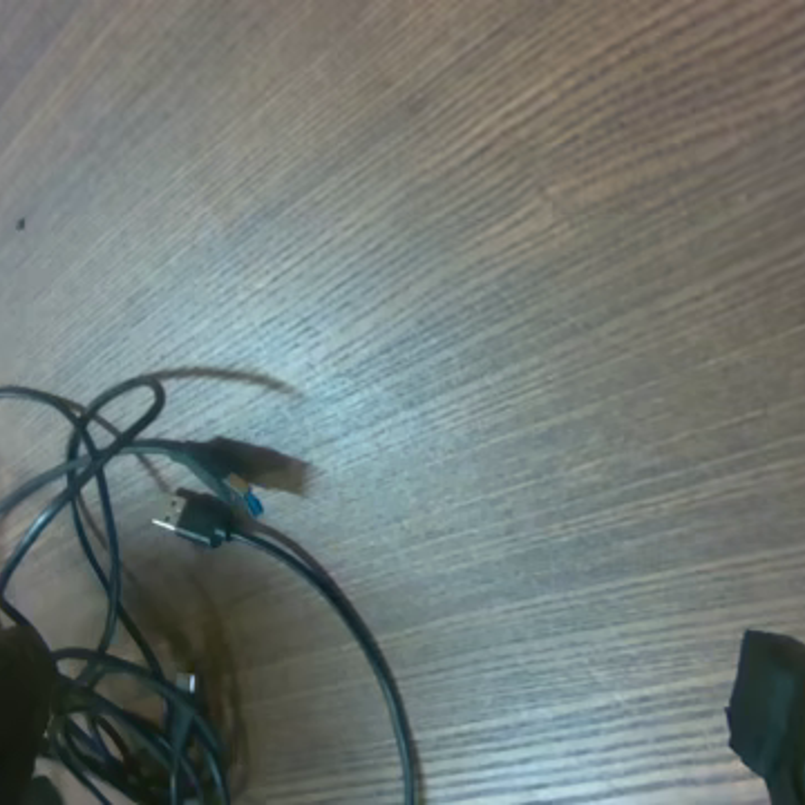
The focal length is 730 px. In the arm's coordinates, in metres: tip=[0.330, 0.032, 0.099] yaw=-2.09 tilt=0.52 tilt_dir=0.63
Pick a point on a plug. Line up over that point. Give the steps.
Plug: at (197, 522)
Where the gripper would land: (596, 452)
Gap right in the picture ≈ -0.140 m
Gap up in the picture ≈ -0.045 m
Picture right, in the arm's axes = (cos(yaw), sin(yaw)) = (cos(-2.09), sin(-2.09)) = (-0.496, -0.868)
Picture up, in the arm's axes = (-sin(yaw), cos(yaw)) = (0.868, -0.496)
Move = gap right × picture right + gap up × picture up = -0.140 × (-0.496, -0.868) + (-0.045) × (0.868, -0.496) = (0.030, 0.144) m
New position = tip + move = (0.330, 0.032) + (0.030, 0.144) = (0.360, 0.176) m
Length of the move = √(0.030² + 0.144²) = 0.147 m
Lined up to begin with (within 0.02 m)? 0.147 ≥ 0.02, so no
